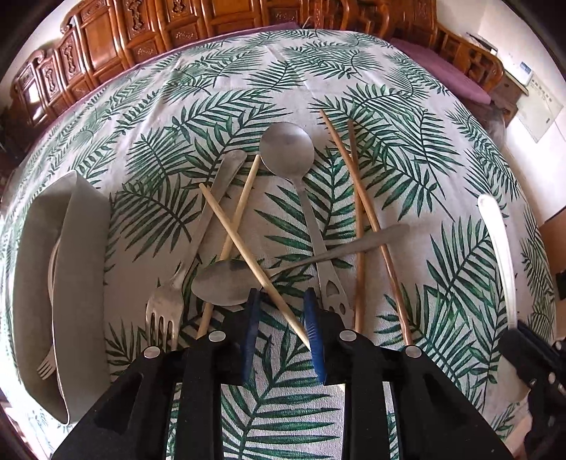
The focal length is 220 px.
Need depth of the spot at pixel 366,152 from the camera. Use a full sentence. -> Relative to the camera, the spot at pixel 366,152 sits at a depth of 172 mm.
Camera-to-spot at pixel 357,79 range? Use a full sentence. -> In this image, the depth of the spot at pixel 357,79 is roughly 226 mm.
which of the spot at pixel 249,75 and the spot at pixel 328,317 does the camera see from farther away
Use a full sentence. -> Depth comparison of the spot at pixel 249,75 and the spot at pixel 328,317: the farther is the spot at pixel 249,75.
How far away does the spot at pixel 291,427 sit from the point where this was shot? Use a full sentence. -> The spot at pixel 291,427 has a depth from the camera of 99 mm.
depth from camera for the spot at pixel 117,172
Use a full sentence. -> The spot at pixel 117,172 is at a depth of 178 mm.
Between the spot at pixel 357,79 and the spot at pixel 117,172, what's the distance? Use a full sentence. -> The estimated distance from the spot at pixel 117,172 to the spot at pixel 357,79 is 323 mm.
How far is the spot at pixel 230,379 from where the picture was taken? Use a full sentence. -> The picture puts the spot at pixel 230,379 at a depth of 65 mm.
